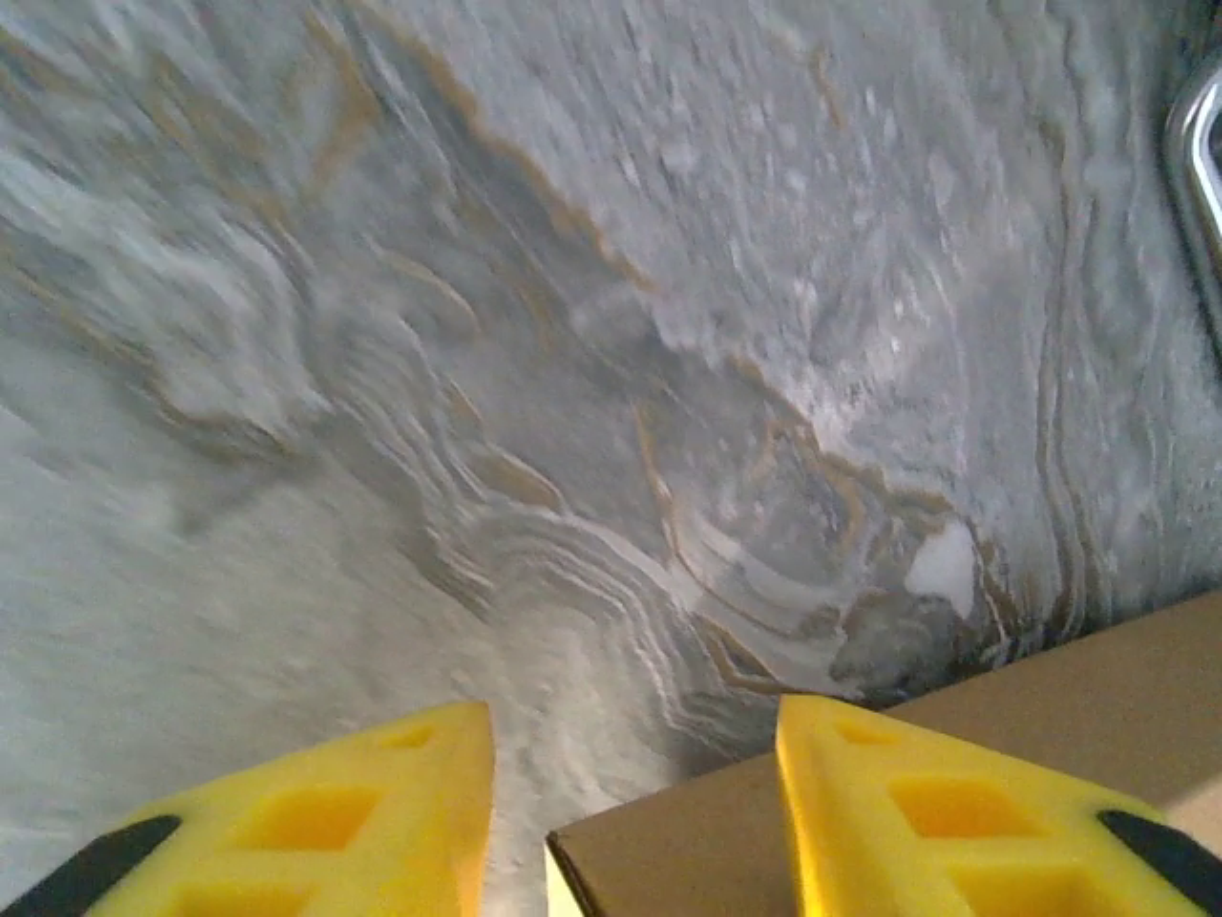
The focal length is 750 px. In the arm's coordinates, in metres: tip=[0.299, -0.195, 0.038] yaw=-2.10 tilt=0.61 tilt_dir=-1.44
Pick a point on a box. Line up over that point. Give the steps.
Box: pixel (1117, 707)
Where the gripper would land: (552, 676)
Offset right in the image ≈ 0.093 m
Offset up in the image ≈ -0.012 m
Image right, in the arm's axes = (cos(yaw), sin(yaw)) = (cos(-2.10), sin(-2.10)) = (-0.505, -0.863)
Image up, in the arm's axes = (-sin(yaw), cos(yaw)) = (0.863, -0.505)
Move = offset right × image right + offset up × image up = 0.093 × (-0.505, -0.863) + (-0.012) × (0.863, -0.505) = (-0.057, -0.074) m
Goal = tip + move = (0.299, -0.195) + (-0.057, -0.074) = (0.242, -0.269) m
Length of the move = √((-0.057)² + (-0.074)²) = 0.093 m
Lined up before moving (within 0.02 m)? 0.093 ≥ 0.02, so no
